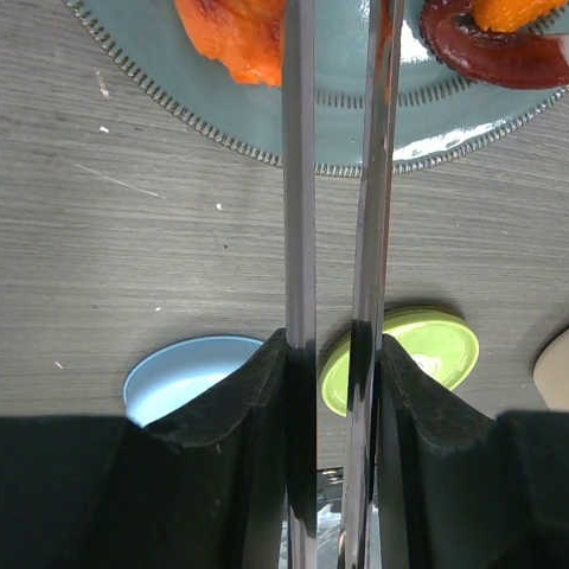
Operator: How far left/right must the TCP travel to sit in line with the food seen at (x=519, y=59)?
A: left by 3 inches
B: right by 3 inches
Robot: B
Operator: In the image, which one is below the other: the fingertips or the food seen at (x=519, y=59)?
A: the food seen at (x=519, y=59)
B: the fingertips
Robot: B
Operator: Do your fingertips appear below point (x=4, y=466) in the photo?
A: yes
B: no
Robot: B
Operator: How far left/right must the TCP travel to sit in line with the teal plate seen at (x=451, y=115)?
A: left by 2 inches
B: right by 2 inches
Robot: B
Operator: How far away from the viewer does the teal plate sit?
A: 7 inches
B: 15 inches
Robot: A
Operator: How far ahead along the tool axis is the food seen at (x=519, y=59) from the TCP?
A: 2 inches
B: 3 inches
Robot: B
